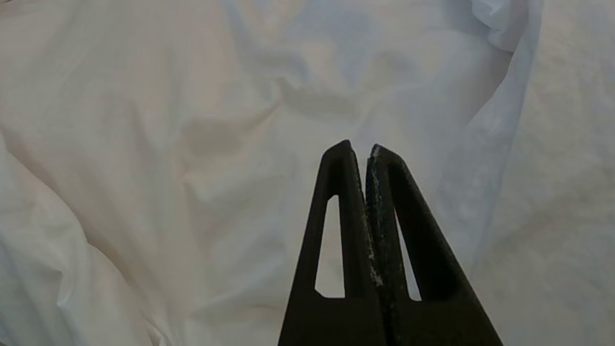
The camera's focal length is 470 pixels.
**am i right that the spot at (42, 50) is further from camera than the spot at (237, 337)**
yes

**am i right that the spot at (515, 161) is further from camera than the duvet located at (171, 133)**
no

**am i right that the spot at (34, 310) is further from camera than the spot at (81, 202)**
no

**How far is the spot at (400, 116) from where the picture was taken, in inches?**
Estimated at 11.3 inches.

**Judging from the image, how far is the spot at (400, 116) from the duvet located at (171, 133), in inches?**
About 5.8 inches.

